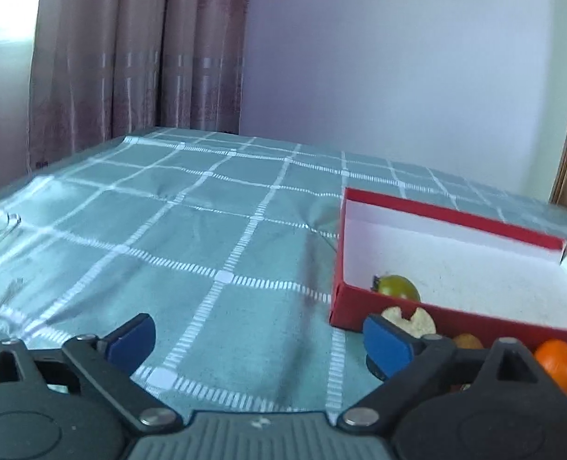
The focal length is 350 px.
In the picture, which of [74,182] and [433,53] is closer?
[74,182]

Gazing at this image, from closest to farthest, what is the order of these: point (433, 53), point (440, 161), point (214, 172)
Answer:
point (214, 172)
point (433, 53)
point (440, 161)

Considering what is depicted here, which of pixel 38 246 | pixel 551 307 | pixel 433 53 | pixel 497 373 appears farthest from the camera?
pixel 433 53

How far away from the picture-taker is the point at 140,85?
2.650 feet

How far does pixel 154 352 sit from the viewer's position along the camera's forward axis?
17.6 cm

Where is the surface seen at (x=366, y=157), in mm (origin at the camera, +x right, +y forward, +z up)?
(166, 664, 143)

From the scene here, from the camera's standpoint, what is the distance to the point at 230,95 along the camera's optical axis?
50.85 inches

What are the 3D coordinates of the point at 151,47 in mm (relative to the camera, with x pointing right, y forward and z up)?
(-354, 805, 505)

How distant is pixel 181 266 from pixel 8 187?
30.1cm

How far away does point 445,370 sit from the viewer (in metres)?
0.079

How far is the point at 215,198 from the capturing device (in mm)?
380

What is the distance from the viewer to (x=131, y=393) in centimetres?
6.7

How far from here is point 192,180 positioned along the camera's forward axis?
42.3cm

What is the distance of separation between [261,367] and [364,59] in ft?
3.803

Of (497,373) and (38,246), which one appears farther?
(38,246)

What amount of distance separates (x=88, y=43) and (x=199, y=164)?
569 millimetres

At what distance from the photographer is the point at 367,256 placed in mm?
308

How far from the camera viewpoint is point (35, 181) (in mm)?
358

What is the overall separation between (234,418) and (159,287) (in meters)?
0.185

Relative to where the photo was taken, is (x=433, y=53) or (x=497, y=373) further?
(x=433, y=53)

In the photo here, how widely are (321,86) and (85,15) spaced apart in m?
0.825

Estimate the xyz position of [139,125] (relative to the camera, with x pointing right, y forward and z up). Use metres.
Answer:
(-0.383, 0.845, 0.284)

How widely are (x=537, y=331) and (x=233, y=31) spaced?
1.346 meters
